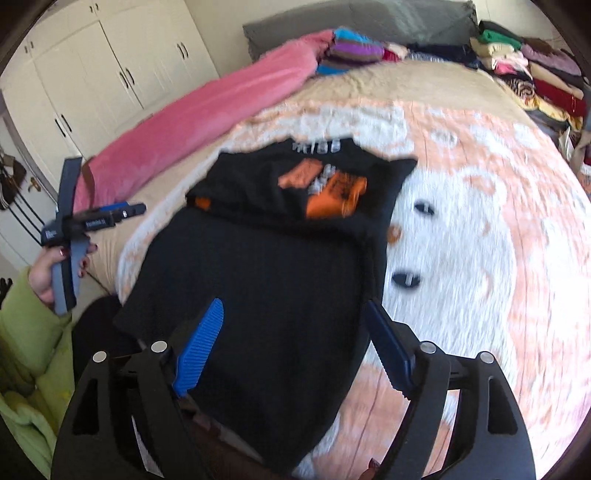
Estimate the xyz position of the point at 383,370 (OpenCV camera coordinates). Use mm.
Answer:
(78, 110, 162)

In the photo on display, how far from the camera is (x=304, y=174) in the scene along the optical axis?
0.331 metres

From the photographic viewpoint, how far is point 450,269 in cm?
19.2

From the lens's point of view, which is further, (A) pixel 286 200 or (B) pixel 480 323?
(A) pixel 286 200

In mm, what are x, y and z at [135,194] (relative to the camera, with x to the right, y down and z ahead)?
(-529, -162, 615)

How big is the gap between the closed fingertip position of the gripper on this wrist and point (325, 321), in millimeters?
79

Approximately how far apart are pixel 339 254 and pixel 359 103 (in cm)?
51.9

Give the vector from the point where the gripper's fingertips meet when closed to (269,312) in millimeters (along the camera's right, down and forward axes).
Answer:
(-25, 33, 89)

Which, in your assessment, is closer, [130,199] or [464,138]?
[464,138]

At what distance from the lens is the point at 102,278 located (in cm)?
40.6

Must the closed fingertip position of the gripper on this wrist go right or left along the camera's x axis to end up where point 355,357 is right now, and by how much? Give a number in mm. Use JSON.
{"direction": "right", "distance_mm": 49}

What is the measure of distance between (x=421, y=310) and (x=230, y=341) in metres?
0.188

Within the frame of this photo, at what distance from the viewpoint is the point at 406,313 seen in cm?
18.2

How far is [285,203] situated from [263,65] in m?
0.794

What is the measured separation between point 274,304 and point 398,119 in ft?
1.486

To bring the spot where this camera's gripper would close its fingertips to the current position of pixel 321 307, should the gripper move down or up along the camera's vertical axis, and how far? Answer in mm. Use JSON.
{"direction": "down", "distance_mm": 23}

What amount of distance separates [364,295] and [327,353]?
6.3 centimetres

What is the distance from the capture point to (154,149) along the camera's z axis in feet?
1.910

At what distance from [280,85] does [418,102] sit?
50.6 cm

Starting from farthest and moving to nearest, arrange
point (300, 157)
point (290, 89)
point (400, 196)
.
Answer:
point (290, 89), point (300, 157), point (400, 196)

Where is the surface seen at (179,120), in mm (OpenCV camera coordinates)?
(-370, -398, 589)

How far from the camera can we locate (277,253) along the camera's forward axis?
0.860 feet

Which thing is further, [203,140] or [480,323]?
[203,140]

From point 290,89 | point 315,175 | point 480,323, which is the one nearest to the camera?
point 480,323

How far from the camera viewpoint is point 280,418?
155 mm

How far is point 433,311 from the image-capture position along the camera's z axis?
6.84 inches

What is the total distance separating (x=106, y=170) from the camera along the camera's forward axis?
53.2cm
